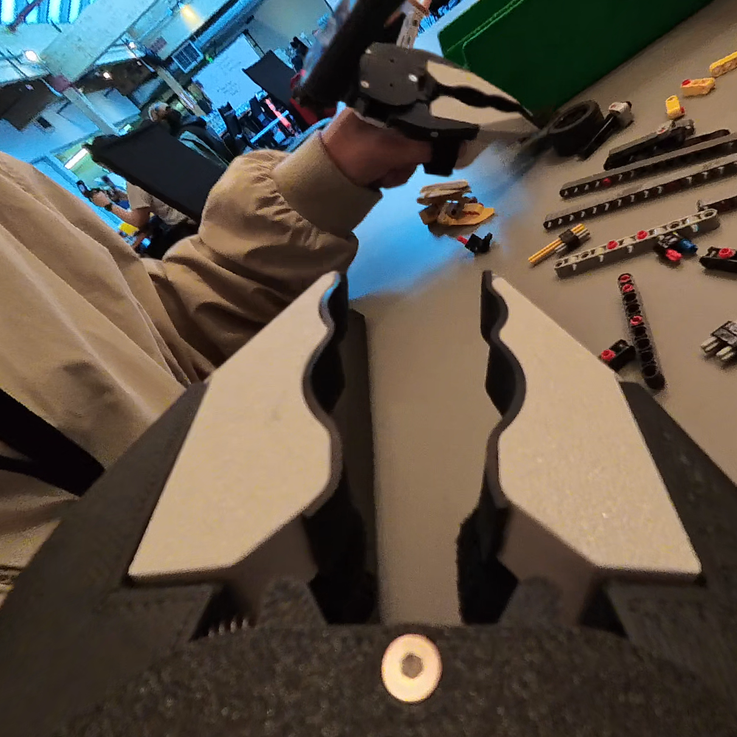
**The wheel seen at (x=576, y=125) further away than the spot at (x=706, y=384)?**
yes

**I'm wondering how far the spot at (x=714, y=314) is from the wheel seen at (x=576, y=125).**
about 8.8 in

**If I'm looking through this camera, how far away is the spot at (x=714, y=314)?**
about 7.8 in

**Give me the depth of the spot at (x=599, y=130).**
about 13.8 in

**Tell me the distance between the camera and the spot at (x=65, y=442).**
about 11.5 in

